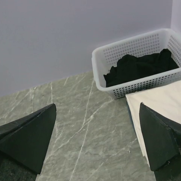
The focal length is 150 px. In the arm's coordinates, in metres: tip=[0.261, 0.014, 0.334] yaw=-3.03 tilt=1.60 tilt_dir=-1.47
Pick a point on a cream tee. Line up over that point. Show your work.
Cream tee: at (174, 99)
Where the gripper would land: (135, 177)
Gap right in the picture ~ 0.151 m
Gap up in the picture ~ 0.188 m
Picture right, in the arm's axes = (cos(yaw), sin(yaw)) = (cos(-3.03), sin(-3.03)) = (-0.994, -0.111)
Picture up, in the arm's axes = (-sin(yaw), cos(yaw)) = (0.111, -0.994)
Move = gap right * picture right + gap up * picture up = 0.151 * (-0.994, -0.111) + 0.188 * (0.111, -0.994) = (-0.129, -0.204) m
New position = tip + move = (0.261, 0.014) + (-0.129, -0.204) = (0.132, -0.190) m
Length of the move = sqrt((-0.129)**2 + (-0.204)**2) = 0.241 m
Lined up already (within 0.02 m)? 0.241 >= 0.02, so no
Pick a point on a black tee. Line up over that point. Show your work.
Black tee: at (140, 68)
Where the gripper would land: (135, 177)
Gap right in the picture ~ 0.076 m
Gap up in the picture ~ 0.337 m
Picture right, in the arm's axes = (cos(yaw), sin(yaw)) = (cos(-3.03), sin(-3.03)) = (-0.994, -0.111)
Picture up, in the arm's axes = (-sin(yaw), cos(yaw)) = (0.111, -0.994)
Move = gap right * picture right + gap up * picture up = 0.076 * (-0.994, -0.111) + 0.337 * (0.111, -0.994) = (-0.038, -0.343) m
New position = tip + move = (0.261, 0.014) + (-0.038, -0.343) = (0.223, -0.329) m
Length of the move = sqrt((-0.038)**2 + (-0.343)**2) = 0.345 m
Lined up already (within 0.02 m)? 0.345 >= 0.02, so no
